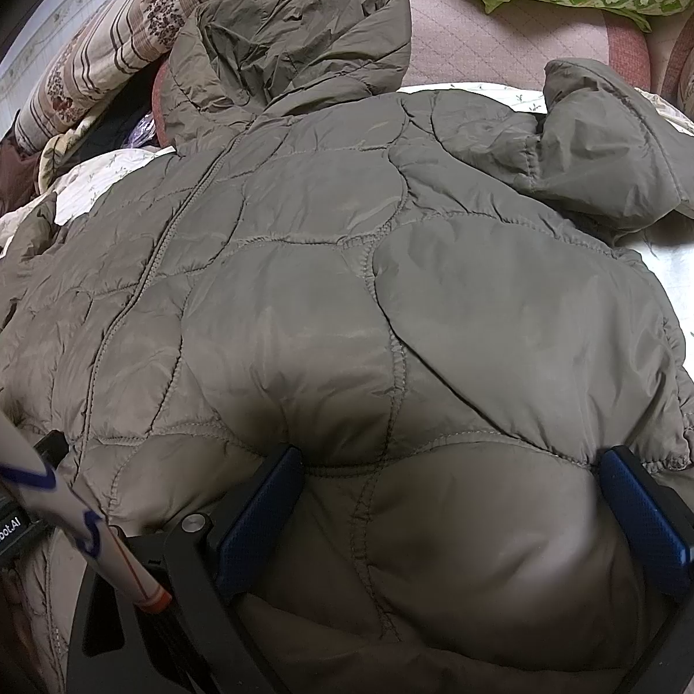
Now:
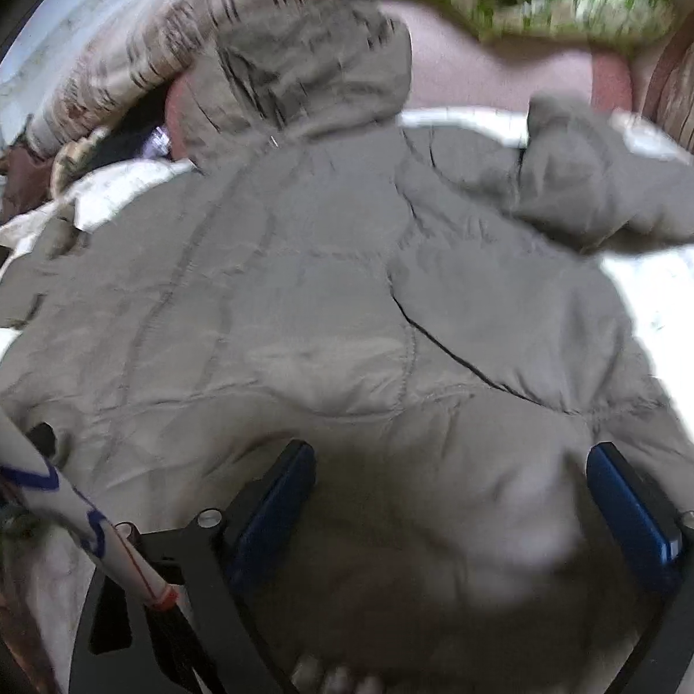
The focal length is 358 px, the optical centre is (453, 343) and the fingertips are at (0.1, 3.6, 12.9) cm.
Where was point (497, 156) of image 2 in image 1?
[510, 124]
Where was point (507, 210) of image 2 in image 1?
[525, 186]
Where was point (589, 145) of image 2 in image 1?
[623, 112]
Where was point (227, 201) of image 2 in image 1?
[201, 186]
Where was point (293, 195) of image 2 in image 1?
[271, 174]
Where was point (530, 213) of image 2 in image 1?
[553, 190]
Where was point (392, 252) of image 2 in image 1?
[379, 233]
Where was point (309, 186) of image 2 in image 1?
[290, 162]
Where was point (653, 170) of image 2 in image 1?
[691, 146]
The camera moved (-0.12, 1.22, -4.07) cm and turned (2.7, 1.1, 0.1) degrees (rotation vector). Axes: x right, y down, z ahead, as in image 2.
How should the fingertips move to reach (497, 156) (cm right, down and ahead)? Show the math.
Same point in image 1: (510, 124)
Lens distortion: too large to triangulate
Depth ≈ 25.1 cm
Right of the camera ≈ 3.4 cm
Down from the camera ≈ -14.6 cm
From the fingertips = (right, down, depth) - fingertips = (3.4, -14.6, 25.1) - (0.1, 3.6, 12.9) = (3.3, -18.2, 12.2) cm
Is that point where the fingertips would close? no
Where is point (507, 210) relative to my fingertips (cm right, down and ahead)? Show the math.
Same point in image 1: (525, 186)
Lens distortion: too large to triangulate
Depth ≈ 20.2 cm
Right of the camera ≈ 3.2 cm
Down from the camera ≈ -8.0 cm
From the fingertips = (right, down, depth) - fingertips = (3.2, -8.0, 20.2) - (0.1, 3.6, 12.9) = (3.1, -11.6, 7.3) cm
Is that point where the fingertips would close? no
